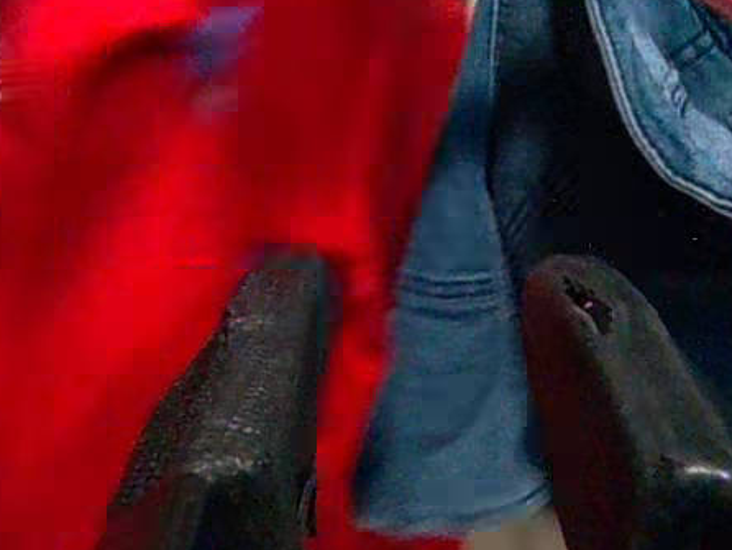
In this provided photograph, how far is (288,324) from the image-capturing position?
0.074 meters

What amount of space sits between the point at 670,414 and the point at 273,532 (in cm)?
4.0

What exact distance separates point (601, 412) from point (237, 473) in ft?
0.122

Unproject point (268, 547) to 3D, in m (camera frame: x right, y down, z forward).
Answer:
(-0.009, 0.026, 0.066)

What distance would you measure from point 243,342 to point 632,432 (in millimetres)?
40

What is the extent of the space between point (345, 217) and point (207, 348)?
0.041 meters

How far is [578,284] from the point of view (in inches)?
3.39

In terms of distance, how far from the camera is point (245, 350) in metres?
0.071

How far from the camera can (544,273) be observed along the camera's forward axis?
3.77 inches

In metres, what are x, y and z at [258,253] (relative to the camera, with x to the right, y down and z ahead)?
(-0.017, -0.003, 0.106)

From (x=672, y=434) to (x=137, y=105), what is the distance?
94 millimetres

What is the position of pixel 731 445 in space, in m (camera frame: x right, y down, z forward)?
(0.034, 0.016, 0.062)

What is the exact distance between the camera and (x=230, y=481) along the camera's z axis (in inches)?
2.36

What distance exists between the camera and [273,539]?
0.215 ft

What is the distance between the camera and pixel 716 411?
6.7 cm

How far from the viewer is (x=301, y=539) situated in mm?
70

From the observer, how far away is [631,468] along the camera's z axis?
0.206ft
